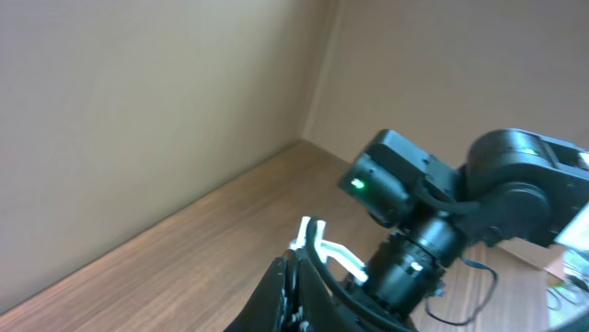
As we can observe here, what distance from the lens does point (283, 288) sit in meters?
0.07

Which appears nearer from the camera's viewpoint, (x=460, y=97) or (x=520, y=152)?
(x=520, y=152)

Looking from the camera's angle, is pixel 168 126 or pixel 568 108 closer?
pixel 168 126

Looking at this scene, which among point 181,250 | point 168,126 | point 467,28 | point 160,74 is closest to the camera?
point 160,74

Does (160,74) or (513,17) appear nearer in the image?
(160,74)

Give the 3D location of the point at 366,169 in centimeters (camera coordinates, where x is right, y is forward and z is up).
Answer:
(6.2, 25.7, -0.2)

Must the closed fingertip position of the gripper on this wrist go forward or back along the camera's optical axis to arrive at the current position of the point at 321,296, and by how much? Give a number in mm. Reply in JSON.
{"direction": "back", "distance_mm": 28}

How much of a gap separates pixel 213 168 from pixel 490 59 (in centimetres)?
70.2

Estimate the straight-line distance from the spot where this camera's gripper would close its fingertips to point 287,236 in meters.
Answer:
0.61

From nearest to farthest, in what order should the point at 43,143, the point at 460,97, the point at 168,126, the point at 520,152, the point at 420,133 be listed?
the point at 520,152, the point at 43,143, the point at 168,126, the point at 460,97, the point at 420,133

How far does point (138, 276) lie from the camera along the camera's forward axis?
544 mm

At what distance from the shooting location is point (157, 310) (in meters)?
0.51

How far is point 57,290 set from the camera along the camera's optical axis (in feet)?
1.62

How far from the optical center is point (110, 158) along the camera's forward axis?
492mm

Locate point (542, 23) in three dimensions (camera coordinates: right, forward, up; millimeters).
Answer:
(513, 612, 297)

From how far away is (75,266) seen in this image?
0.54 meters

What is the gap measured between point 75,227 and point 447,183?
56.8 cm

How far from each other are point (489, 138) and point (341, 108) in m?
0.72

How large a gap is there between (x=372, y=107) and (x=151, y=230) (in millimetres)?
670

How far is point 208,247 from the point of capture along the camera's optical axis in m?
0.63

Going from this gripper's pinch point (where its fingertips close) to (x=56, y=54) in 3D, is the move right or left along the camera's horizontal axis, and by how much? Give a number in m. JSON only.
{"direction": "left", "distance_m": 0.291}

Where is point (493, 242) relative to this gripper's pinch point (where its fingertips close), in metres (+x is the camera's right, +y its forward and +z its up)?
(0.149, 0.125, -0.022)

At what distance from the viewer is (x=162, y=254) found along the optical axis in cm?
59.0

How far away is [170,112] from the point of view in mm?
546

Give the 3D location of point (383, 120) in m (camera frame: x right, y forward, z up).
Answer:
(0.262, 0.886, 0.138)

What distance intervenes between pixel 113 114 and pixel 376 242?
2.038 ft

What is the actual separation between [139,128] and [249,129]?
1.028ft
